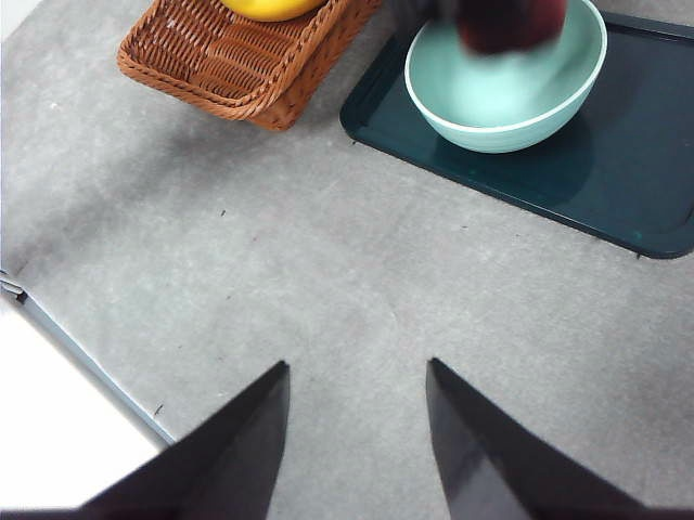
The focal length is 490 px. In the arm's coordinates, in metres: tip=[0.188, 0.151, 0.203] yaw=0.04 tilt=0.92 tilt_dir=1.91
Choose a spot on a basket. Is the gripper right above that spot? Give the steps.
Basket: at (232, 65)
Going straight down, the gripper lands at: (472, 458)
Gap right in the picture ≈ -0.180 m
Gap up in the picture ≈ 0.342 m
Picture right, in the arm's axes = (cos(yaw), sin(yaw)) = (cos(0.04), sin(0.04)) = (0.999, 0.040)
Picture up, in the arm's axes = (-sin(yaw), cos(yaw)) = (-0.040, 0.999)
Move = gap right × picture right + gap up × picture up = -0.180 × (0.999, 0.040) + 0.342 × (-0.040, 0.999) = (-0.193, 0.334) m
Goal = tip + move = (0.188, 0.151) + (-0.193, 0.334) = (-0.005, 0.485) m
Length of the move = √((-0.193)² + 0.334²) = 0.386 m
Lined up (within 0.02 m)? 0.386 ≥ 0.02, so no
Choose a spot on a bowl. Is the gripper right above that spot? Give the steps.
Bowl: at (497, 103)
Going straight down, the gripper lands at: (472, 458)
Gap right in the picture ≈ 0.044 m
Gap up in the picture ≈ 0.234 m
Picture right, in the arm's axes = (cos(yaw), sin(yaw)) = (cos(0.04), sin(0.04)) = (0.999, 0.040)
Picture up, in the arm's axes = (-sin(yaw), cos(yaw)) = (-0.040, 0.999)
Move = gap right × picture right + gap up × picture up = 0.044 × (0.999, 0.040) + 0.234 × (-0.040, 0.999) = (0.035, 0.236) m
Goal = tip + move = (0.188, 0.151) + (0.035, 0.236) = (0.223, 0.387) m
Length of the move = √(0.035² + 0.236²) = 0.239 m
Lined up (within 0.02 m)? 0.239 ≥ 0.02, so no
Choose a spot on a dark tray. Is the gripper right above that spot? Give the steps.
Dark tray: at (613, 178)
Going straight down, the gripper lands at: (472, 458)
Gap right in the picture ≈ 0.104 m
Gap up in the picture ≈ 0.159 m
Picture right, in the arm's axes = (cos(yaw), sin(yaw)) = (cos(0.04), sin(0.04)) = (0.999, 0.040)
Picture up, in the arm's axes = (-sin(yaw), cos(yaw)) = (-0.040, 0.999)
Move = gap right × picture right + gap up × picture up = 0.104 × (0.999, 0.040) + 0.159 × (-0.040, 0.999) = (0.098, 0.163) m
Goal = tip + move = (0.188, 0.151) + (0.098, 0.163) = (0.286, 0.314) m
Length of the move = √(0.098² + 0.163²) = 0.190 m
Lined up (within 0.02 m)? 0.190 ≥ 0.02, so no
